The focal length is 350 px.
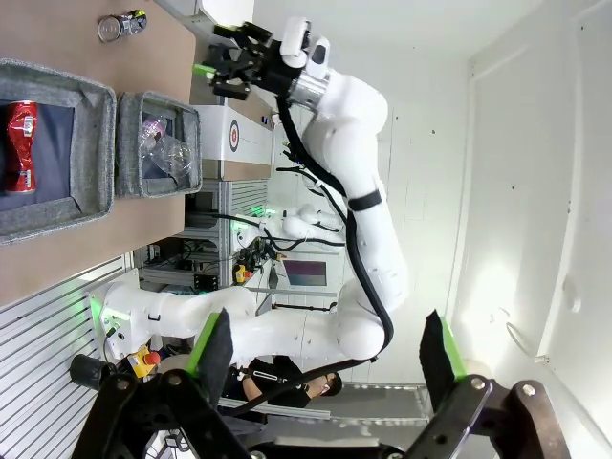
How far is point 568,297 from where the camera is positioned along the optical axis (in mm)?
1539

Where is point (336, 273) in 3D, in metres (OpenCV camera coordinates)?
(0.254, 0.379, 3.407)

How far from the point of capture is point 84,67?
0.477 meters

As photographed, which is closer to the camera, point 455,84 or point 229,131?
point 229,131

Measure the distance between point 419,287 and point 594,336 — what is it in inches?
86.93

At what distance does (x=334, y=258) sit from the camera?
337.4 centimetres

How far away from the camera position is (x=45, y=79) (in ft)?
1.189

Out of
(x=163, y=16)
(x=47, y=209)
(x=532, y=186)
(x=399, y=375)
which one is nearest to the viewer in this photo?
(x=47, y=209)

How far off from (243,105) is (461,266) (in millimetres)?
2554

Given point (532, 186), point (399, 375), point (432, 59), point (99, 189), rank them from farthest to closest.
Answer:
1. point (399, 375)
2. point (432, 59)
3. point (532, 186)
4. point (99, 189)

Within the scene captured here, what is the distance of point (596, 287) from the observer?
1317mm

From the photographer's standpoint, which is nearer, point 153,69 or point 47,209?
point 47,209

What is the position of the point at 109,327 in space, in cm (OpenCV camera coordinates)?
(-51.9, 24.0, 77.4)

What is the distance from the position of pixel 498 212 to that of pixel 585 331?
136.7 cm

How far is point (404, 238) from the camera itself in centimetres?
340.6

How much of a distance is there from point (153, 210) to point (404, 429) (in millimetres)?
3421

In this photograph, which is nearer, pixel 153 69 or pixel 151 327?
pixel 153 69

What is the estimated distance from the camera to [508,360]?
6.881 feet

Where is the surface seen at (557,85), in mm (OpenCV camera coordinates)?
(1542, -931, 1638)

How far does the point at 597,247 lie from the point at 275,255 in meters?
2.139

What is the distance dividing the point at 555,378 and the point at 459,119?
101.11 inches

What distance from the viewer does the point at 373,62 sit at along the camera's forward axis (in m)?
3.173

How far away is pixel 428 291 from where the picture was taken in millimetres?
3454
